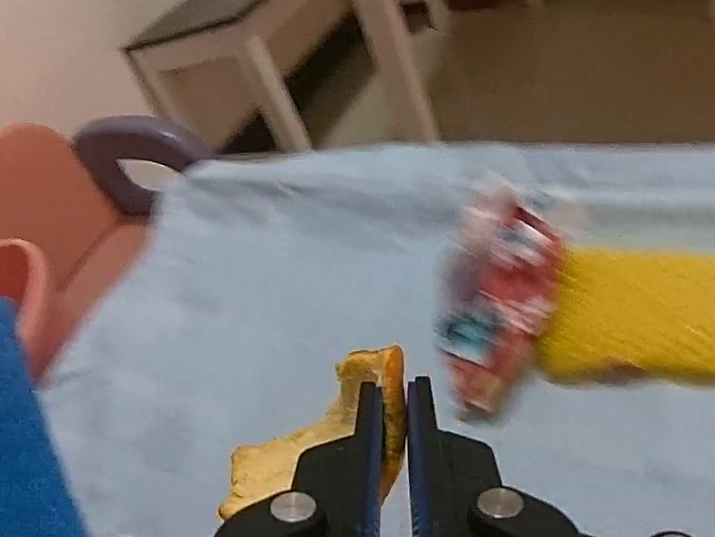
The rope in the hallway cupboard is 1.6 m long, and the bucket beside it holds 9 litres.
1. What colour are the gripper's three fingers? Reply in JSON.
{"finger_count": 2, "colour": "black", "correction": "The gripper has two fingers, not three."}
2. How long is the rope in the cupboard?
The rope in the cupboard is 1.6 m long.
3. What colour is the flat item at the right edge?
The flat item at the right edge is yellow.
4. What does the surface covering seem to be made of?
Fabric, like a cloth sheet
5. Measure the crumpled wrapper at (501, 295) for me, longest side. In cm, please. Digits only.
8.6
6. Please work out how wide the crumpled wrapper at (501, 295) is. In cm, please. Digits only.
4.4
